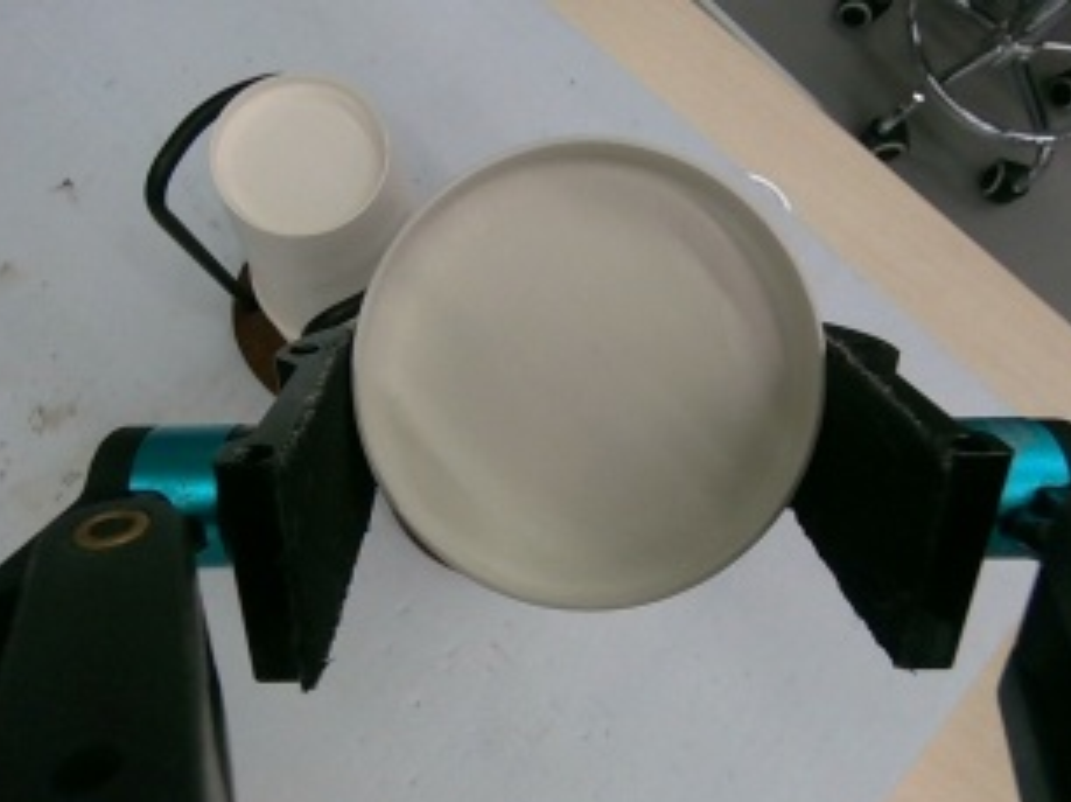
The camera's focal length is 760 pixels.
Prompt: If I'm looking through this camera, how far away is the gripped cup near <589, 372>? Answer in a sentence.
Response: Seen from the camera, the gripped cup near <589, 372> lies at a depth of 9.8 centimetres.

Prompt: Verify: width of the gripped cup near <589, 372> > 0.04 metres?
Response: Yep.

